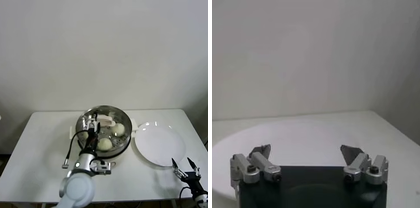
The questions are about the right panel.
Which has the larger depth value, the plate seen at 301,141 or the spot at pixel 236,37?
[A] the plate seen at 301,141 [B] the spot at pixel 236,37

B

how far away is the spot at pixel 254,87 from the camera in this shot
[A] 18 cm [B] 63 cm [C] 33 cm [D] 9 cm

B

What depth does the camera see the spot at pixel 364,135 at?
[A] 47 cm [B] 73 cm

A

